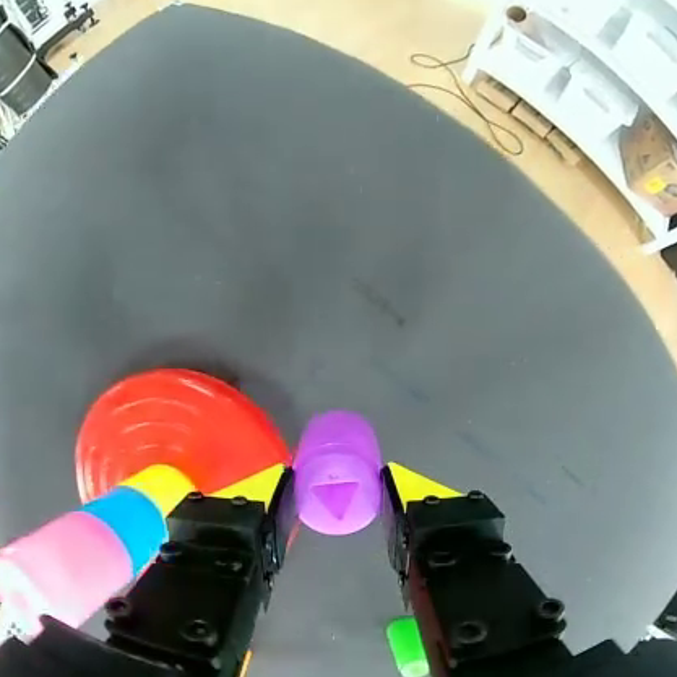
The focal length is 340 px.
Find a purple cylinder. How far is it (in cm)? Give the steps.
Pixel: (340, 457)
Edge pixels: (296, 475), (379, 471)
Apparent span = sqrt((379 - 296)^2 + (475 - 471)^2) = 83 px
Physical span ≈ 2.5 cm
Distance = focal length * physical span / apparent span = 340 * 2.5 / 83 = 10.2 cm
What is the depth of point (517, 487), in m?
0.230
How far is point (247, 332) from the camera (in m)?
0.227
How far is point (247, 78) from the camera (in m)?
0.246
